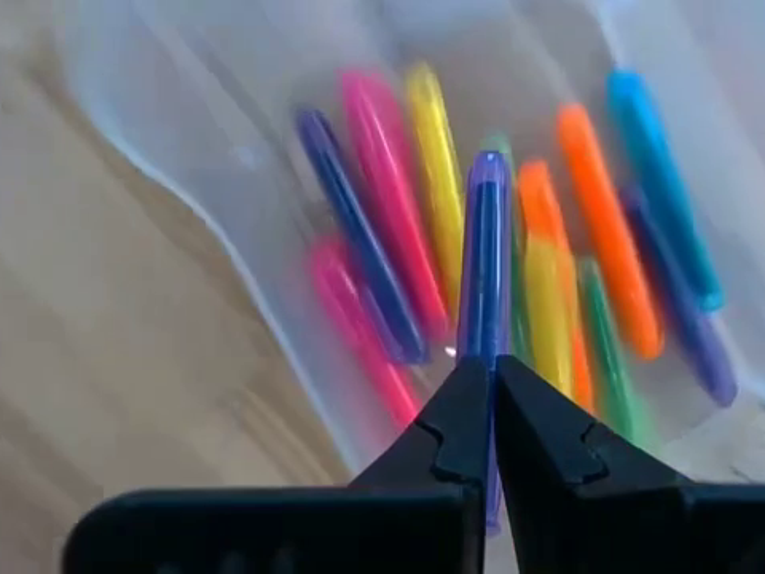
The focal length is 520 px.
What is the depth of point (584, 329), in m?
0.170
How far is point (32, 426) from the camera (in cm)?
17.4
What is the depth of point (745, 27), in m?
0.171
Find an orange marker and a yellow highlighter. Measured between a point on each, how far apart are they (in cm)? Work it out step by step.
Orange marker: at (579, 141), depth ≈ 16.7 cm
Yellow highlighter: at (547, 302), depth ≈ 15.6 cm
Difference in the image plane ≈ 5.3 cm
Depth difference = 16.7 - 15.6 = 1.1 cm
Distance = √(difference in the image plane² + depth difference²) = √(5.3² + 1.1²) = 5.4 cm
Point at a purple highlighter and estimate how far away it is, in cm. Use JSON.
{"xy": [692, 326], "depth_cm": 17.8}
